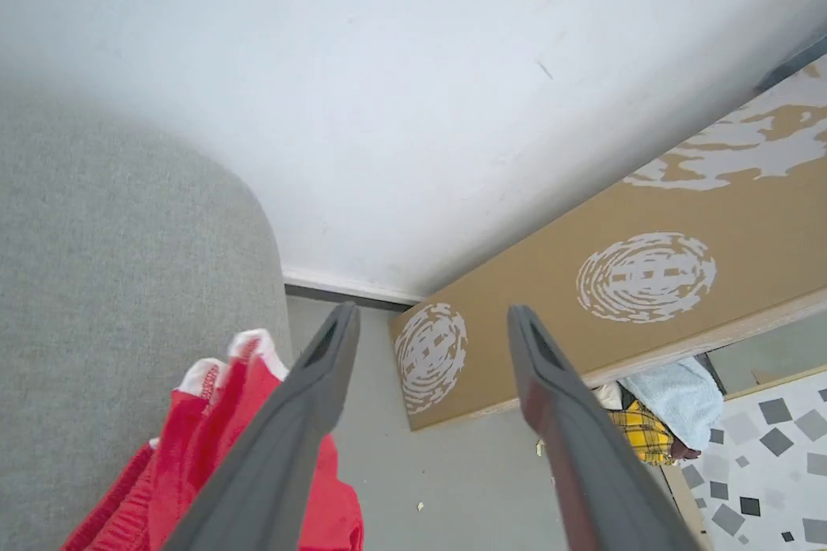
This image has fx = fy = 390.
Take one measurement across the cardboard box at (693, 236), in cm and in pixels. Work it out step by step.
Real span ~ 24.3 cm
Opposite edges: (649, 163), (752, 332)
Span in the image = sqrt((752 - 649)**2 + (332 - 163)**2) = 198 px
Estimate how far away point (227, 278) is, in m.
0.295
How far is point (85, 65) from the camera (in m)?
0.317
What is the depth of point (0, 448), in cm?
16.4
